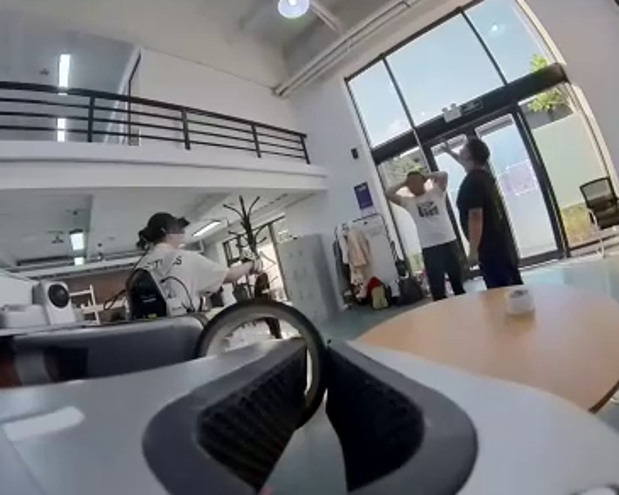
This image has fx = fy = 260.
Seen from the camera, of the point at <531, 161> and the point at <431, 65> the further one is the point at <431, 65>.
Compared with the point at <540, 90>, the point at <272, 53> is farther from the lens by 2.20 m.
The depth of the point at <138, 109> is 2.99 m.
The distance between the lens and the point at <184, 7> is 3.24 m.
The camera is separated from the point at <548, 185> by 2.84 m.
The segment joining the point at <540, 90> and the point at <184, 7> has a length of 6.29 m.
The straight-line distance between the point at <272, 53> and the point at <548, 185> is 5.98 m.
A straight line from the point at <531, 161> to the point at <431, 65> would be 2.40 m long.
